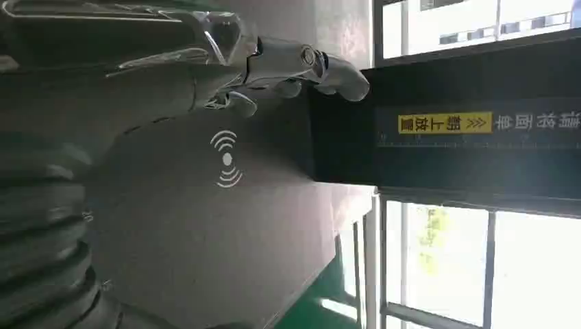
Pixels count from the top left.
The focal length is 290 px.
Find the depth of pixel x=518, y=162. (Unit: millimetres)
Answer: about 248 millimetres
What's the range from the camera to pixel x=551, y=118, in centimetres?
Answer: about 22.9 centimetres
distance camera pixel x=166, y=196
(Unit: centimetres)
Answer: about 20.0 centimetres
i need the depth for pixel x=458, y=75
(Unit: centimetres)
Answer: about 26.5 centimetres
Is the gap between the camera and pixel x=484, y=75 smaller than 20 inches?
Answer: yes
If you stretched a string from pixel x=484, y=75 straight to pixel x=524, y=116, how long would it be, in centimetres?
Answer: about 4.7 centimetres
